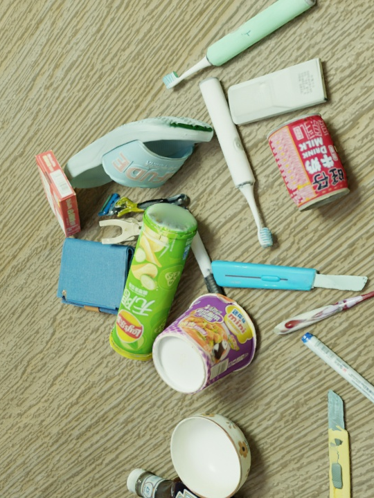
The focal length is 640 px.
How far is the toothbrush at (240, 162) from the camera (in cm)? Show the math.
Edge pixels: (207, 78), (269, 247)
True size across the view ~ 22.3 cm
Apparent size = sqrt((269 - 207)**2 + (247 - 78)**2) = 180 px
Distance from the camera = focal length * true size / apparent size = 640 * 22.3 / 180 = 79.3 cm
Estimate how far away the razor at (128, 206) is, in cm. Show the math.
Edge pixels: (103, 205), (188, 204)
True size across the view ~ 11.9 cm
Apparent size = sqrt((188 - 103)**2 + (205 - 204)**2) = 85 px
Distance from the camera = focal length * true size / apparent size = 640 * 11.9 / 85 = 89.6 cm
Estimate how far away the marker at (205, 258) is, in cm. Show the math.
Edge pixels: (196, 231), (223, 295)
True size across the view ~ 9.2 cm
Apparent size = sqrt((223 - 196)**2 + (295 - 231)**2) = 69 px
Distance from the camera = focal length * true size / apparent size = 640 * 9.2 / 69 = 85.3 cm
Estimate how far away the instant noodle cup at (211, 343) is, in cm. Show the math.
Edge pixels: (165, 383), (243, 308)
True size across the view ~ 13.7 cm
Apparent size = sqrt((243 - 165)**2 + (383 - 308)**2) = 108 px
Distance from the camera = focal length * true size / apparent size = 640 * 13.7 / 108 = 81.2 cm
